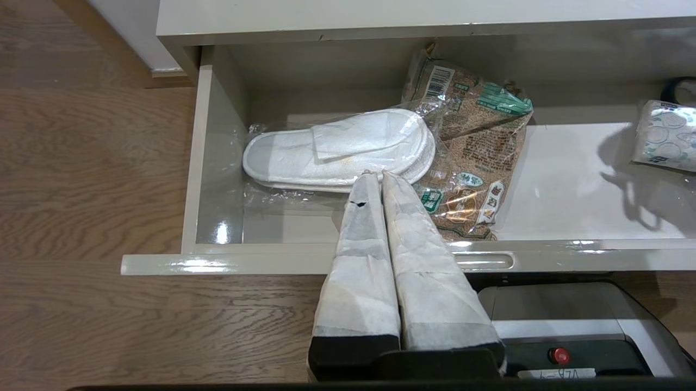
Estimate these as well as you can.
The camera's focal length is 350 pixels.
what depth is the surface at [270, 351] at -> Approximately 845 millimetres.
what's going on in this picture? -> a gripper with two pale wrapped fingers is reaching over an open white drawer that holds white slippers, a brown printed plastic package and a small white pack.
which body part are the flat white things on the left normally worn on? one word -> feet
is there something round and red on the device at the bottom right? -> yes, there is
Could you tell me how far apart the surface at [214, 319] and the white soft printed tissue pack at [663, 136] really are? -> Approximately 950 millimetres.
